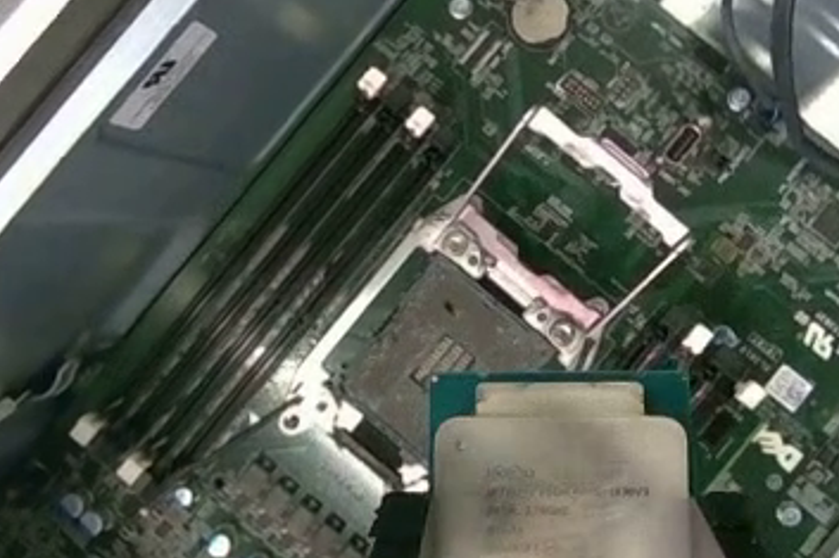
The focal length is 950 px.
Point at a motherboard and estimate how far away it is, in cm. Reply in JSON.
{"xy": [540, 181], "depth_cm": 32.4}
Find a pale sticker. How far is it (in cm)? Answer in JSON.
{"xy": [191, 51], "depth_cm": 21.7}
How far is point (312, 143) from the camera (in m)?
0.325
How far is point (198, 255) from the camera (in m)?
0.322
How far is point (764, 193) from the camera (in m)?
0.322
